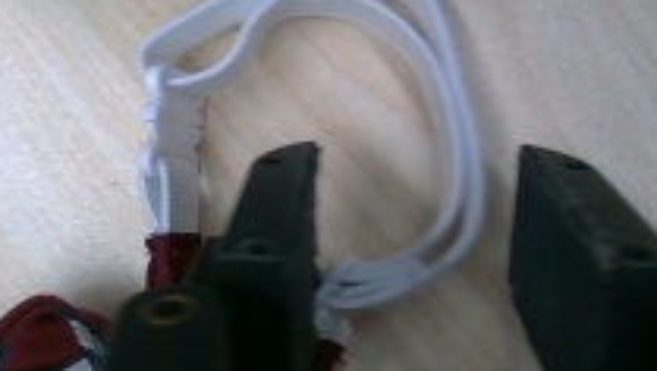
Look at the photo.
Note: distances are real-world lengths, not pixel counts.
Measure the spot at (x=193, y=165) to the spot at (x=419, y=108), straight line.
41mm
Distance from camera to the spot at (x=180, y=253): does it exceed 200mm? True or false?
false
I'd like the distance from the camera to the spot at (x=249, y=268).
71mm
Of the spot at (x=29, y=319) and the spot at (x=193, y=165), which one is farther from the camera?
the spot at (x=193, y=165)
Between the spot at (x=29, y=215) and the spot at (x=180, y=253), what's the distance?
44mm
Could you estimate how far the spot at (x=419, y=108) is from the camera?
119mm
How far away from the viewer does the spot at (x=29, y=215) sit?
123mm
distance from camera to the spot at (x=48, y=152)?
123mm
